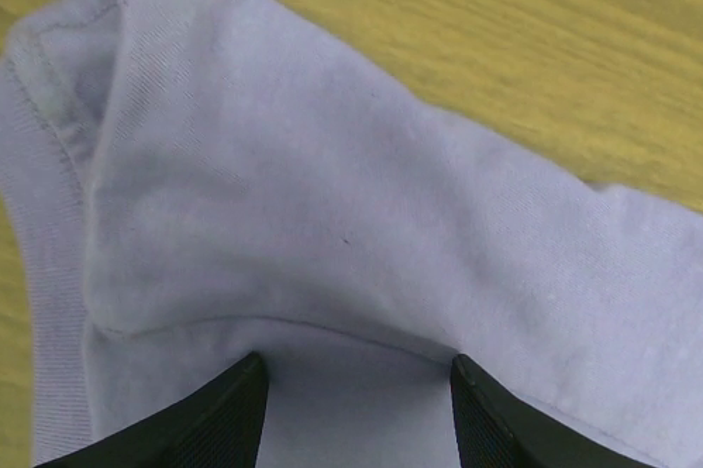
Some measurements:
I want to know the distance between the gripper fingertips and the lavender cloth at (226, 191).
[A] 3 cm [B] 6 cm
B
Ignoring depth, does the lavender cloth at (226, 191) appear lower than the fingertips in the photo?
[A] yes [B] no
B
